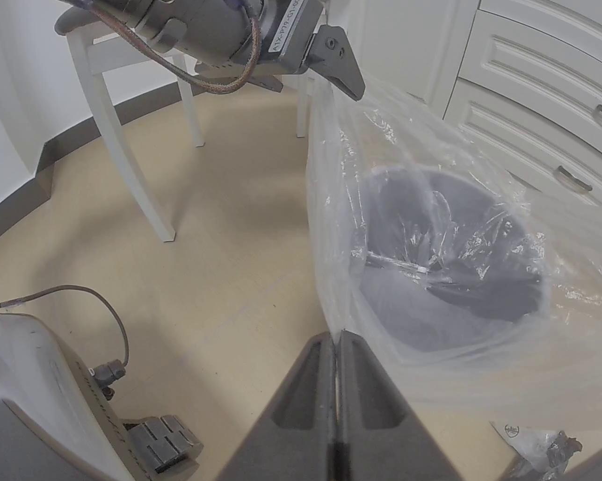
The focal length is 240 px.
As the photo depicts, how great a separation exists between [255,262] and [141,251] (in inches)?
10.22

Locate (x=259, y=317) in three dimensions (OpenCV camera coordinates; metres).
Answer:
(-0.070, 0.129, 0.407)

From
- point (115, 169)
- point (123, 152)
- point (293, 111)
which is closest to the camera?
point (123, 152)

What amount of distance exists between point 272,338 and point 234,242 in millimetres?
207

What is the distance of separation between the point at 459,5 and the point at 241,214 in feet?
2.401

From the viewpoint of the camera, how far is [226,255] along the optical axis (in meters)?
0.479

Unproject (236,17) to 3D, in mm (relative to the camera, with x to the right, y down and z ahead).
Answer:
(-42, -125, 103)

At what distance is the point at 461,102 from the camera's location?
0.497 m

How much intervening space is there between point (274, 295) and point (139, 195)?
0.969 feet

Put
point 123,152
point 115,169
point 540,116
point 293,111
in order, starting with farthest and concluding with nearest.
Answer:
point 293,111, point 115,169, point 540,116, point 123,152

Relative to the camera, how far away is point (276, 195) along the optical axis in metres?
0.575

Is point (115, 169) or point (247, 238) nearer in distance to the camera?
point (247, 238)

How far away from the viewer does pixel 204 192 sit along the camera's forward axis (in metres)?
0.587

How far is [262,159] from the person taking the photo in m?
0.664

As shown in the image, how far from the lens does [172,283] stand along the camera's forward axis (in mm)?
444

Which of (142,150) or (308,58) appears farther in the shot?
(142,150)

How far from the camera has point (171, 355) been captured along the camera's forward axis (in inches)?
14.45

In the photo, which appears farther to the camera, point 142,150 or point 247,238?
point 142,150

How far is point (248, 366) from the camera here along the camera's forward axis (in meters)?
0.360

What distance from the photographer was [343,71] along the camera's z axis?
136 mm

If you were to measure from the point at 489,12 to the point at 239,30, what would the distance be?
2.058 ft

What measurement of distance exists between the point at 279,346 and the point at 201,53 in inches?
15.02

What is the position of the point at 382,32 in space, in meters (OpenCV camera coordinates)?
(0.226, -0.611, 0.531)
